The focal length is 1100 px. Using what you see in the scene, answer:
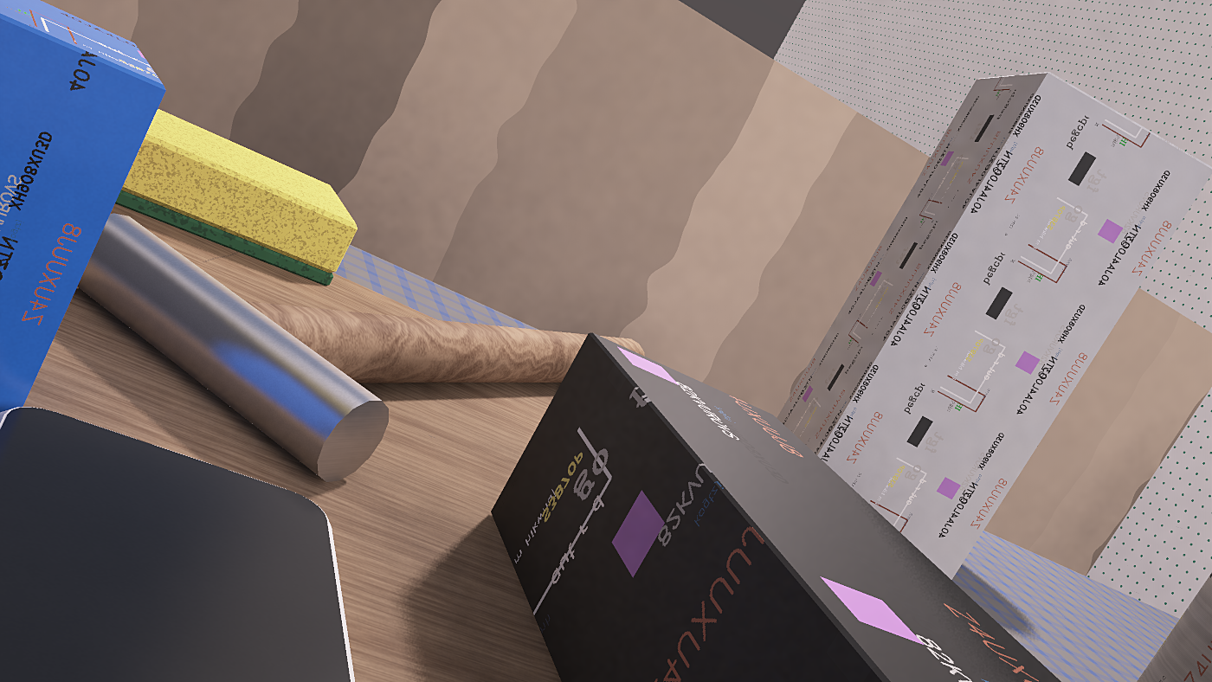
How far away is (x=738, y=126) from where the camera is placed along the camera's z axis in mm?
888

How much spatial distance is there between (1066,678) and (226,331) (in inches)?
16.55

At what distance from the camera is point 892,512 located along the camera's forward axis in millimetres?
417

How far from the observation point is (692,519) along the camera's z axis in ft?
0.80

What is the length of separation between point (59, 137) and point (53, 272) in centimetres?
3.0

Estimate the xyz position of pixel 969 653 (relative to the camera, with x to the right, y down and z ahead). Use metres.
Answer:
(0.072, 0.062, 0.217)

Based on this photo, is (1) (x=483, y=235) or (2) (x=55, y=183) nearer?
(2) (x=55, y=183)

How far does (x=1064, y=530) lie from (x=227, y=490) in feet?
3.46

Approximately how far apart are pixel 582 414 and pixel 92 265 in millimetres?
152

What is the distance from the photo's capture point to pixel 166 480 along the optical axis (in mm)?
242

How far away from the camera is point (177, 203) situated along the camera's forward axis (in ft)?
1.49

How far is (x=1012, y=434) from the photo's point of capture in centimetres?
41.1

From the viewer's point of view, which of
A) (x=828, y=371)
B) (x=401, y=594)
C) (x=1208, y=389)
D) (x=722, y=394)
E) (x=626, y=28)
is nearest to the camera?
(x=401, y=594)

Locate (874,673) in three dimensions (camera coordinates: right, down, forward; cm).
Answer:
(4.4, 5.5, 18.0)

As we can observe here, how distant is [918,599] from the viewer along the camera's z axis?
0.24 metres

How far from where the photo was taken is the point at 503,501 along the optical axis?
0.34 meters

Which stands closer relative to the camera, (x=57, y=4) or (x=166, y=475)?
(x=166, y=475)
